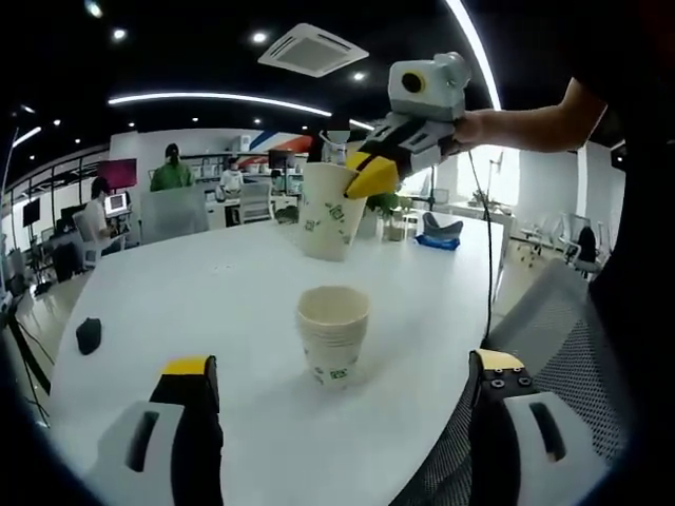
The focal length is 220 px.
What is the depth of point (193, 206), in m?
1.11
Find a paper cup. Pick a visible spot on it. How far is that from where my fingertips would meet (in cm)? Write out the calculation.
Where the fingertips would meet: at (337, 338), depth ≈ 12.4 cm
Paper cup: at (329, 216), depth ≈ 19.3 cm
Forward = object depth - fingertip depth = 19.3 - 12.4 = 6.9 cm
Right of the fingertips ≈ -0.8 cm
Down from the fingertips ≈ -8.2 cm
Total distance = √(forward² + right² + down²) = √(6.9² + (-0.8)² + (-8.2)²) = 10.7 cm
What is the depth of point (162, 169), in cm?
164.1
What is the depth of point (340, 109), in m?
4.57
